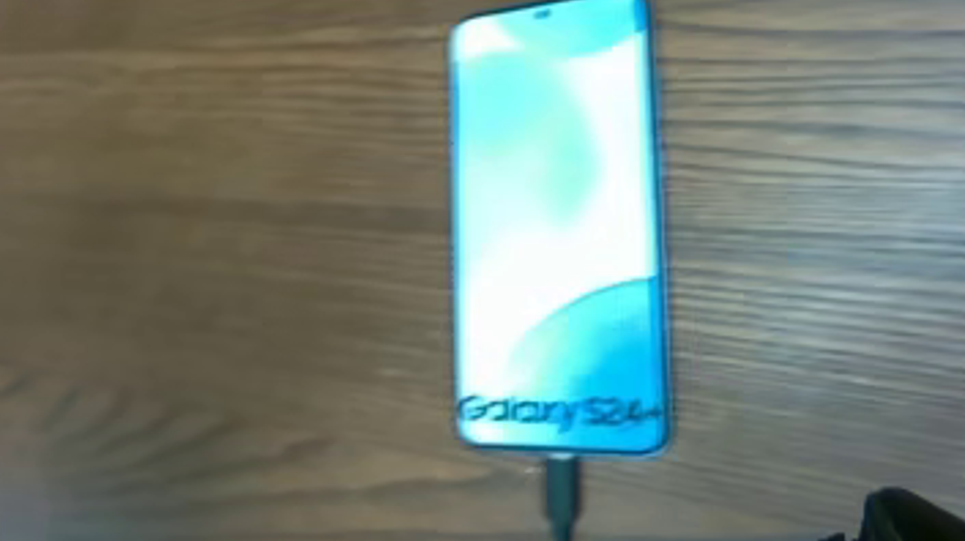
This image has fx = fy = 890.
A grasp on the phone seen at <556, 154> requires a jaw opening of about 7.4 cm.
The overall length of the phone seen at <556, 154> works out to 15.8 cm.
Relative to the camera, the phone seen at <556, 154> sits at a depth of 31.5 cm.
